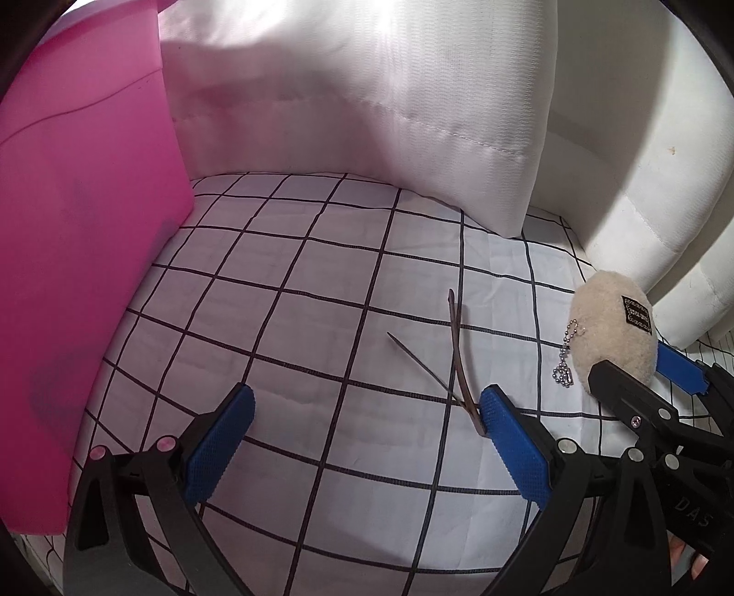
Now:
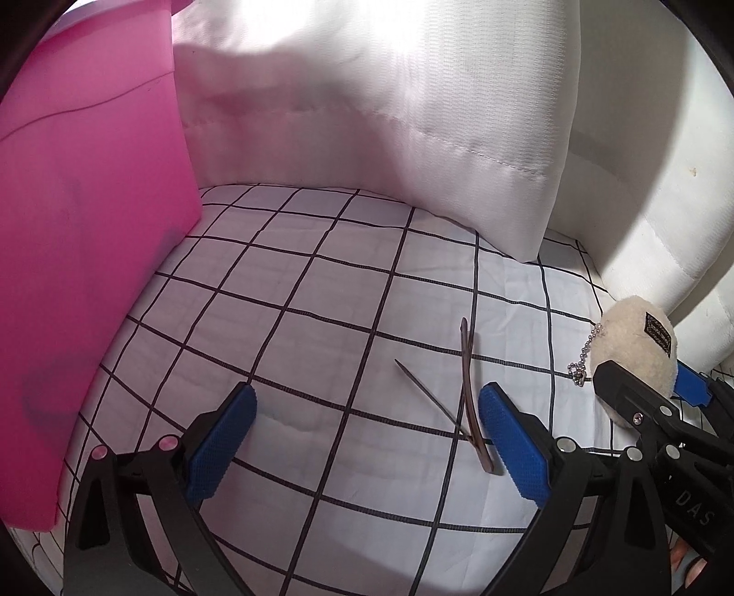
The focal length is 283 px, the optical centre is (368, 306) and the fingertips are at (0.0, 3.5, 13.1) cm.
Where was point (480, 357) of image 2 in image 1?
[468, 326]
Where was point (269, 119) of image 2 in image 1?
[257, 110]
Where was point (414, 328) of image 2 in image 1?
[405, 302]
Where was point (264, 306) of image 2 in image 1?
[262, 289]
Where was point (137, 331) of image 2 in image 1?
[138, 322]
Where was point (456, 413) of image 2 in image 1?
[448, 379]
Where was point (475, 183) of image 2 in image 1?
[458, 164]
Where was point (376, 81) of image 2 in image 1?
[361, 69]
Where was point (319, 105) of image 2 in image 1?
[305, 94]
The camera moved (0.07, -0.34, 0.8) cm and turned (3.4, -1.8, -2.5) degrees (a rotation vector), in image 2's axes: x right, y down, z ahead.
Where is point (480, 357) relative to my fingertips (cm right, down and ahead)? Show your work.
Match in image 1: (468, 326)
Lens distortion: small
Without the rotation = (468, 326) rotated by (-3.4, 1.8, 2.5) degrees = (477, 348)
Disparity in y = 348 - 357 = -9 px, too small to triangulate
Depth by eye ≈ 12.5 cm
Right of the camera ≈ 5.3 cm
Down from the camera ≈ 2.4 cm
Offset = (right, down, depth) - fingertips = (5.3, 2.4, 12.5) - (0.0, 3.5, 13.1) = (5.3, -1.1, -0.6) cm
Between the fingers? no
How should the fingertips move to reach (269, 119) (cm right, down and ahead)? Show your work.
Match in image 1: (257, 110)
Lens distortion: too large to triangulate
Depth by eye ≈ 17.6 cm
Right of the camera ≈ -7.7 cm
Down from the camera ≈ -14.7 cm
Offset = (right, down, depth) - fingertips = (-7.7, -14.7, 17.6) - (0.0, 3.5, 13.1) = (-7.7, -18.2, 4.5) cm
Between the fingers? no
